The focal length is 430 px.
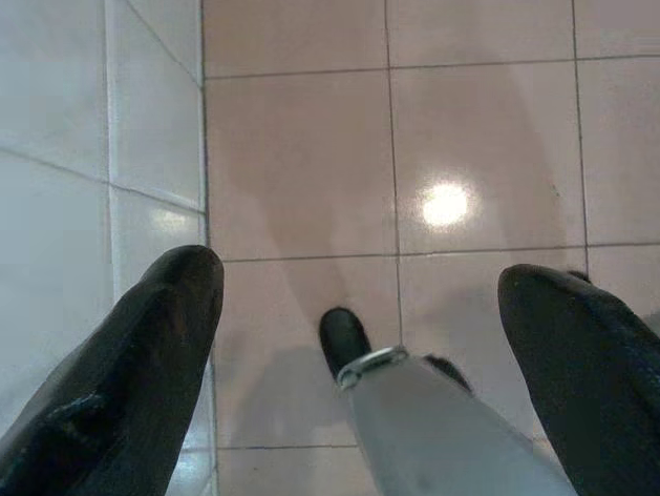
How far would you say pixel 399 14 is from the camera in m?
0.673

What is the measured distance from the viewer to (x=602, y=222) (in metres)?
0.655

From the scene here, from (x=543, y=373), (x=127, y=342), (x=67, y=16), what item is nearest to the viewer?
(x=127, y=342)

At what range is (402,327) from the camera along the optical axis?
663 mm

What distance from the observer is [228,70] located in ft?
2.225

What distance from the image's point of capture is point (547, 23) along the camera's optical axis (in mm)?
665

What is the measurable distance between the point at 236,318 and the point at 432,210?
1.146ft

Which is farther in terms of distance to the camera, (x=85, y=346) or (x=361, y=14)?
(x=361, y=14)

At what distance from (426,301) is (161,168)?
0.421 metres

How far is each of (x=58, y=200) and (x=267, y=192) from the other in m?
0.377

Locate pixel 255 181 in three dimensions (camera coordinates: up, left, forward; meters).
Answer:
(0.105, 0.117, 0.674)

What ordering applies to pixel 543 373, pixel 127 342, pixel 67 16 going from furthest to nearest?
pixel 67 16 > pixel 543 373 > pixel 127 342

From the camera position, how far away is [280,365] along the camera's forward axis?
2.191ft

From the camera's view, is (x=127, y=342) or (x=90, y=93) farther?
(x=90, y=93)

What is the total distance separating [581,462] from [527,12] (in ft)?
2.520

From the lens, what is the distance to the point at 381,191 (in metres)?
0.667

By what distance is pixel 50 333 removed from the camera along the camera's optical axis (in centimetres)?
29.8

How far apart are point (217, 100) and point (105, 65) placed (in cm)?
30.3

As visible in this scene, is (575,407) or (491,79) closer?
(575,407)

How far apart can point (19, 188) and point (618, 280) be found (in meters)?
0.756

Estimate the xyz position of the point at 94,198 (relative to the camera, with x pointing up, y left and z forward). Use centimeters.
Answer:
(4.2, 19.7, 35.8)

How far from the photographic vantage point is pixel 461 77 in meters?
0.668

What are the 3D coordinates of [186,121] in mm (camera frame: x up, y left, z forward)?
(171, 195, 580)
